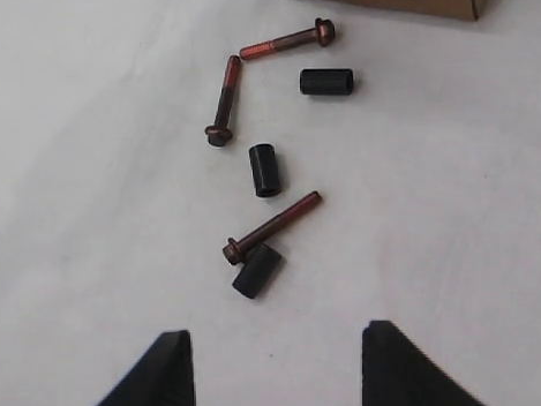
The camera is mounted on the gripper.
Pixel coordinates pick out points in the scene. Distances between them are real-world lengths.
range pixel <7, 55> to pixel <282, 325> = 36.4cm
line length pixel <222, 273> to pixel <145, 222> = 7.4cm
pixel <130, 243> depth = 40.3cm
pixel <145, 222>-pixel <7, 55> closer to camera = pixel <145, 222>
